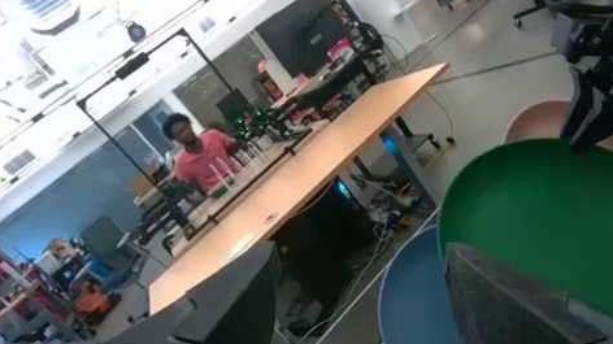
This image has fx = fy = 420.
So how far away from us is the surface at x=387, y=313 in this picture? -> about 0.44 m
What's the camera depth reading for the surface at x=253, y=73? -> about 4.58 m
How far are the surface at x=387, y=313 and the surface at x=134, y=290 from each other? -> about 5.04 m
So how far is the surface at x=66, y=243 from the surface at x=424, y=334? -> about 4.98 m
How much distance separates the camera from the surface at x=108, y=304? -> about 4.83 m
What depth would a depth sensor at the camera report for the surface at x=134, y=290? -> about 4.87 m
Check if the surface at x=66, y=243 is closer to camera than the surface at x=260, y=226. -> no
